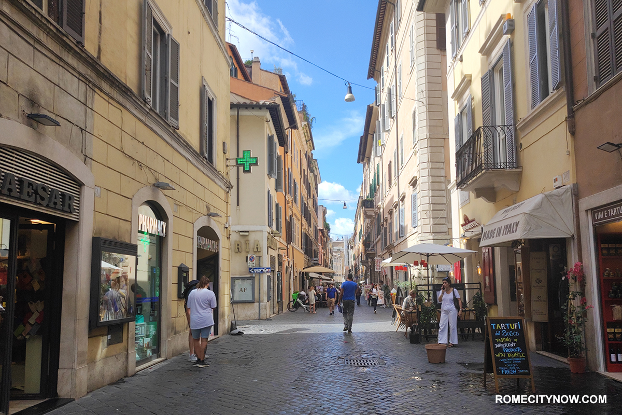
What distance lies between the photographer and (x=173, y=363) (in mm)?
10359

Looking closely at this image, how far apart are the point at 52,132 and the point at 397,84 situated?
2250 centimetres

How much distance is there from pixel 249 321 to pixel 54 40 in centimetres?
1746

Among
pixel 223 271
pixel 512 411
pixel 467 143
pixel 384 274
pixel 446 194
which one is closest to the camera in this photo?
pixel 512 411

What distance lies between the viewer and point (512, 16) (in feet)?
38.2

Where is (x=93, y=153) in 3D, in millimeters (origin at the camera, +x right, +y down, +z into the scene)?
(-2972, -732, 7699)

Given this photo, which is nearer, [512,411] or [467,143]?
[512,411]

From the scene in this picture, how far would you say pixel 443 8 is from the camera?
17500mm

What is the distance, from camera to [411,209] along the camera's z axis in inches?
968

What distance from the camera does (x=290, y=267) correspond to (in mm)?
35781

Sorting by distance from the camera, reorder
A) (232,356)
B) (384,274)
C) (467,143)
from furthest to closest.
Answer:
1. (384,274)
2. (467,143)
3. (232,356)

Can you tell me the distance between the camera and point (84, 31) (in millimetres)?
7418

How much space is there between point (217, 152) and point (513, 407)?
11.1 meters

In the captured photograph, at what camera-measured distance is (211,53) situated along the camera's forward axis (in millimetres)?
15070

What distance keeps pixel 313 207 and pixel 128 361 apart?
51.1 meters

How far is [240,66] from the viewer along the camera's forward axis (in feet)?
99.0

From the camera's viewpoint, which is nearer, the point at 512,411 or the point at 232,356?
the point at 512,411

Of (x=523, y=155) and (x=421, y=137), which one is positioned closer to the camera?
(x=523, y=155)

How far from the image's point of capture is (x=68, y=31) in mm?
6941

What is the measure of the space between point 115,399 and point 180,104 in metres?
6.80

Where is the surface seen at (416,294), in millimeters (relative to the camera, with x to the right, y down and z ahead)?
(2706, 2230, 14414)

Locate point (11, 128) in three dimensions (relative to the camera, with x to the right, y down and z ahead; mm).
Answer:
(-3064, -808, 5770)

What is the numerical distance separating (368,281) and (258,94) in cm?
3356
